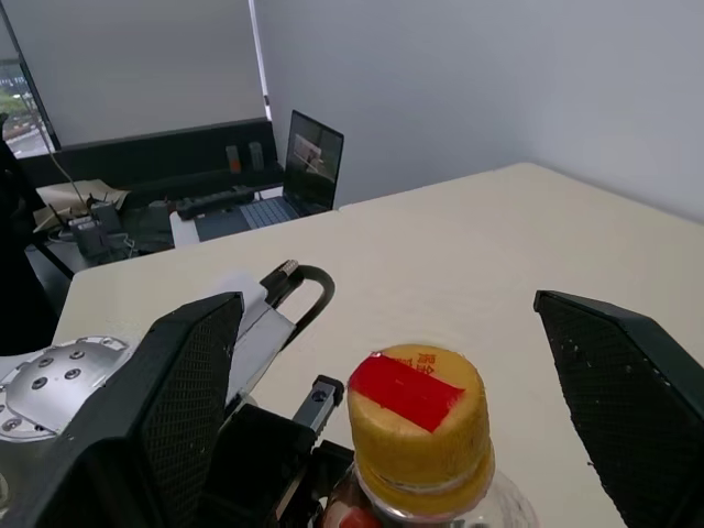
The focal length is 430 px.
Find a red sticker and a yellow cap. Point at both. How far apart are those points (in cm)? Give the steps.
Red sticker: at (421, 398), depth: about 8.0 cm
Yellow cap: at (424, 472), depth: about 7.7 cm
Difference across the image: about 1.2 cm
Depth difference = 8.0 - 7.7 = 0.3 cm
Distance = sqrt(difference across the image^2 + depth difference^2) = sqrt(1.2^2 + 0.3^2) = 1.2 cm
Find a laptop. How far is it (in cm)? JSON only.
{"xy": [314, 153], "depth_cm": 100.2}
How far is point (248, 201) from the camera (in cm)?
106.7
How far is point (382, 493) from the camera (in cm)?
8.3
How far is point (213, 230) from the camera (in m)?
0.940
